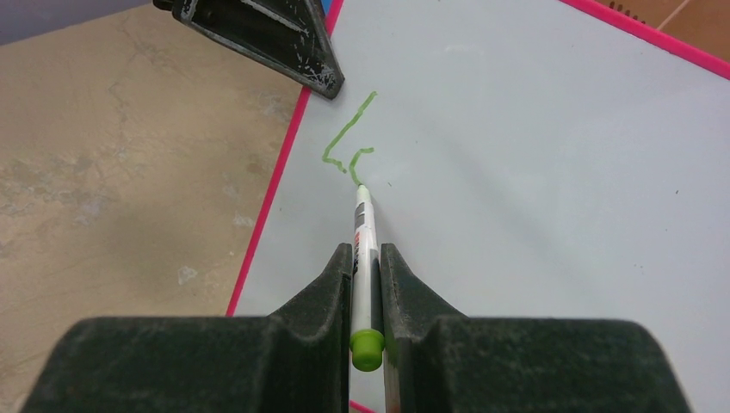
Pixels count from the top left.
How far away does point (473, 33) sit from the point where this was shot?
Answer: 186 mm
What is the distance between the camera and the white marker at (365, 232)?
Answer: 165 mm
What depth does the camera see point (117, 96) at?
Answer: 397 mm
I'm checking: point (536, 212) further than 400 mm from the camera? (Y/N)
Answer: N
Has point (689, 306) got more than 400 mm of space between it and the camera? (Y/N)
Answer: N
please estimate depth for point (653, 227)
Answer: 200 mm
